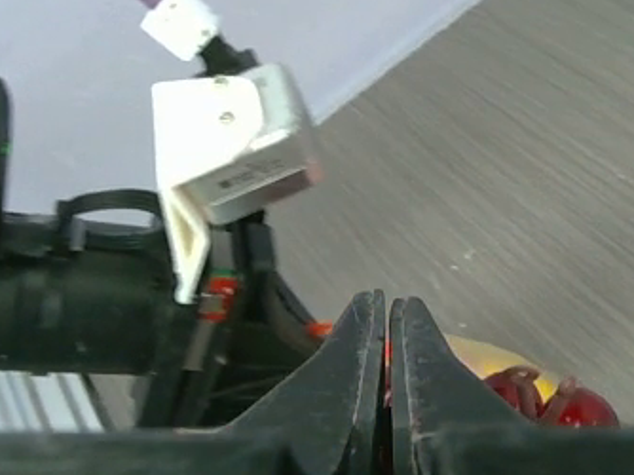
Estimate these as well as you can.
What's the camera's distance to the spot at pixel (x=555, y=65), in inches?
27.8 inches
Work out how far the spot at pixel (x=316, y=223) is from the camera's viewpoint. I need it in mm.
718 millimeters
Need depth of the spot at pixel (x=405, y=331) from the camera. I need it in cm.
11.4 centimeters
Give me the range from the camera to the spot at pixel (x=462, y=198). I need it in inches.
26.2 inches
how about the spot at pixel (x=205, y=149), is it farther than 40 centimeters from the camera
No
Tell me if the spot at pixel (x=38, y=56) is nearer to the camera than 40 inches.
Yes
